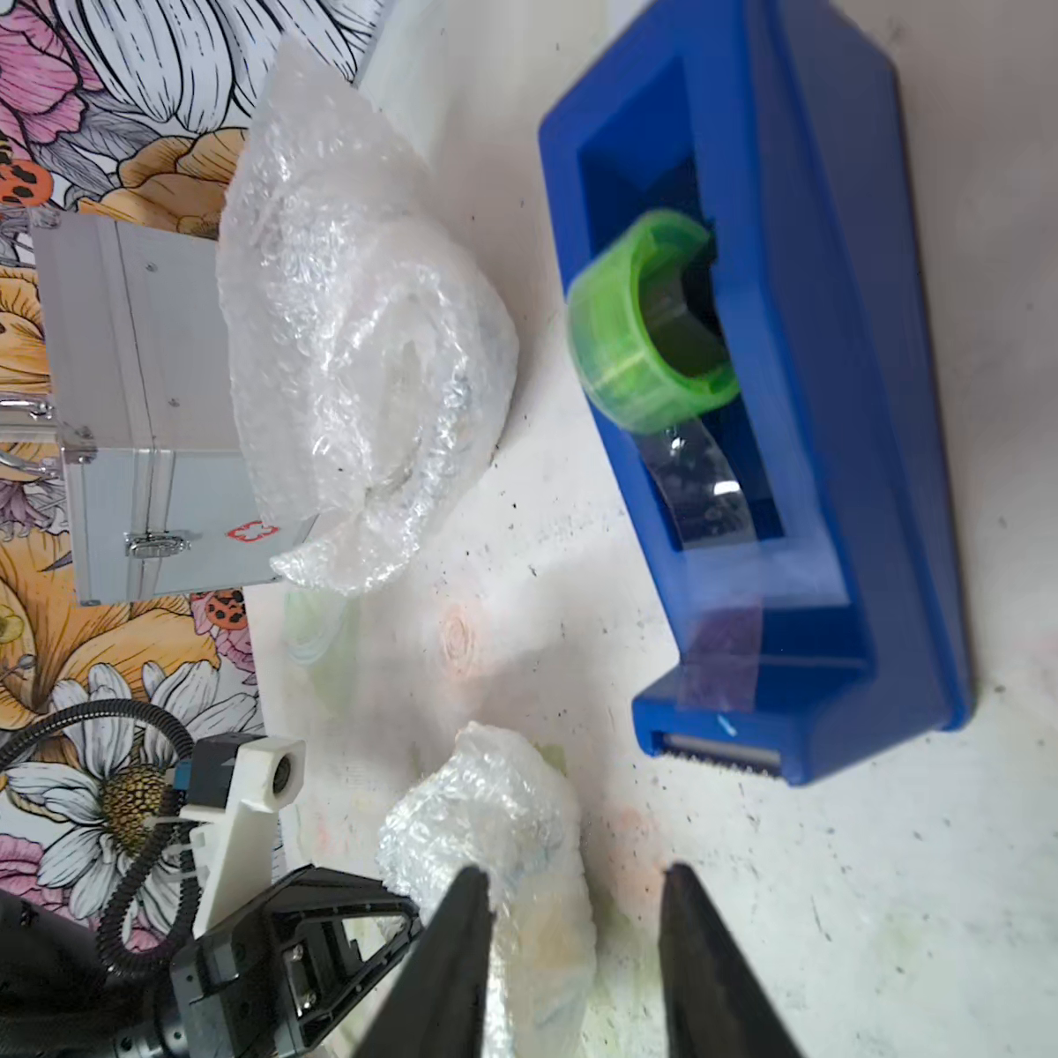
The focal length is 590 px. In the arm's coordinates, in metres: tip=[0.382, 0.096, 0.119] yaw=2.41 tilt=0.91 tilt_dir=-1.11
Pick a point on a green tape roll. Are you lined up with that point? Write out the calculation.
Green tape roll: at (648, 320)
Spot straight below the gripper: (877, 705)
Error right in the picture ≈ -0.019 m
Error up in the picture ≈ 0.087 m
Picture right, in the arm's axes = (cos(yaw), sin(yaw)) = (cos(2.41), sin(2.41)) = (-0.744, 0.668)
Picture up, in the arm's axes = (-sin(yaw), cos(yaw)) = (-0.668, -0.744)
Move = error right · picture right + error up · picture up = -0.019 · (-0.744, 0.668) + 0.087 · (-0.668, -0.744) = (-0.044, -0.077) m
New position = tip + move = (0.382, 0.096) + (-0.044, -0.077) = (0.338, 0.019) m
Length of the move = √((-0.044)² + (-0.077)²) = 0.089 m
Lined up (within 0.02 m)? 0.089 ≥ 0.02, so no
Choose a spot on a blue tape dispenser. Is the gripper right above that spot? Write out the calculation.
Blue tape dispenser: at (822, 456)
Spot straight below the gripper: (877, 705)
Error right in the picture ≈ 0.008 m, after correcting for the viewing angle (in raw pixels, the point is left of the landing spot)
Error up in the picture ≈ 0.063 m
Picture right, in the arm's axes = (cos(yaw), sin(yaw)) = (cos(2.41), sin(2.41)) = (-0.744, 0.668)
Picture up, in the arm's axes = (-sin(yaw), cos(yaw)) = (-0.668, -0.744)
Move = error right · picture right + error up · picture up = 0.008 · (-0.744, 0.668) + 0.063 · (-0.668, -0.744) = (-0.048, -0.042) m
New position = tip + move = (0.382, 0.096) + (-0.048, -0.042) = (0.334, 0.054) m
Length of the move = √((-0.048)² + (-0.042)²) = 0.064 m
Lined up (within 0.02 m)? 0.064 ≥ 0.02, so no
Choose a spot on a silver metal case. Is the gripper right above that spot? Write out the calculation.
Silver metal case: at (137, 411)
Spot straight below the gripper: (877, 705)
Error right in the picture ≈ -0.379 m
Error up in the picture ≈ 0.081 m
Picture right, in the arm's axes = (cos(yaw), sin(yaw)) = (cos(2.41), sin(2.41)) = (-0.744, 0.668)
Picture up, in the arm's axes = (-sin(yaw), cos(yaw)) = (-0.668, -0.744)
Move = error right · picture right + error up · picture up = -0.379 · (-0.744, 0.668) + 0.081 · (-0.668, -0.744) = (0.228, -0.313) m
New position = tip + move = (0.382, 0.096) + (0.228, -0.313) = (0.610, -0.217) m
Length of the move = √(0.228² + (-0.313)²) = 0.387 m
Lined up (within 0.02 m)? 0.387 ≥ 0.02, so no
